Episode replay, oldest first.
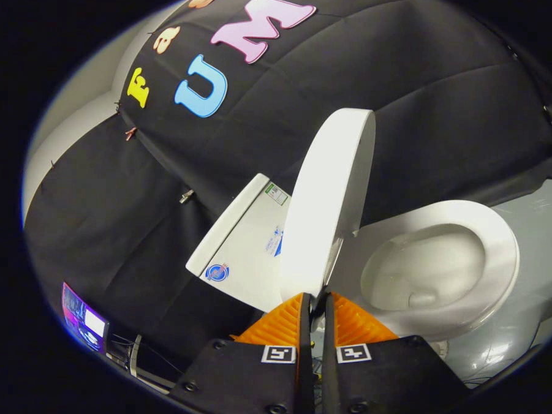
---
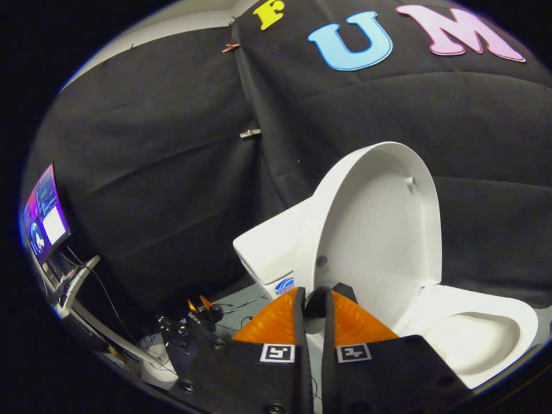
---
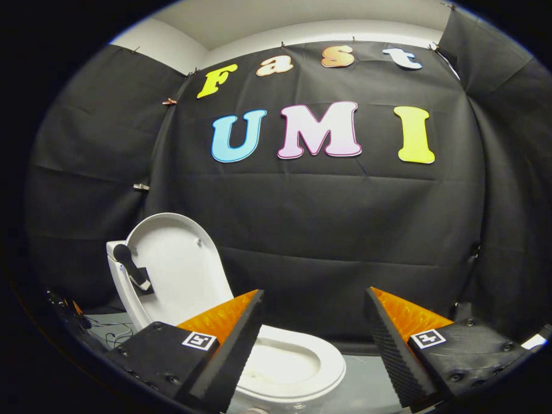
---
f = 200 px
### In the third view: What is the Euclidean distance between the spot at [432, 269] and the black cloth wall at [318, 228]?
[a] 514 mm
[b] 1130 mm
a

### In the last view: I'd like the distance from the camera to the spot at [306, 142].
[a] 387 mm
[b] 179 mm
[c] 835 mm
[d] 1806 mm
c

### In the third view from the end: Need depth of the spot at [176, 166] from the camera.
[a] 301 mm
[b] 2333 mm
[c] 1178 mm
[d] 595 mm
c

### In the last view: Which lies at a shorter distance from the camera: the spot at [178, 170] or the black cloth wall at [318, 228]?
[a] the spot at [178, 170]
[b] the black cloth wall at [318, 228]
b

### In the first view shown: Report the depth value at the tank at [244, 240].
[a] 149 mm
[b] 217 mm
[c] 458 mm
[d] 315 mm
c

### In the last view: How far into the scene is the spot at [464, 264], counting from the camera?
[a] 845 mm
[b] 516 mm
b

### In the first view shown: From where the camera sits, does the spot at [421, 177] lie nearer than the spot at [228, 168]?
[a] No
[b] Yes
b

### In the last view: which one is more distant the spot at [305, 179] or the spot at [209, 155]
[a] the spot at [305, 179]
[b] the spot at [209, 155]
b

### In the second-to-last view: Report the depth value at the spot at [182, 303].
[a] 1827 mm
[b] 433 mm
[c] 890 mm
c

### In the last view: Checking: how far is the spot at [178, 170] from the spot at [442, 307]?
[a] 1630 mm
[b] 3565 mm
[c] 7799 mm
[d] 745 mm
a

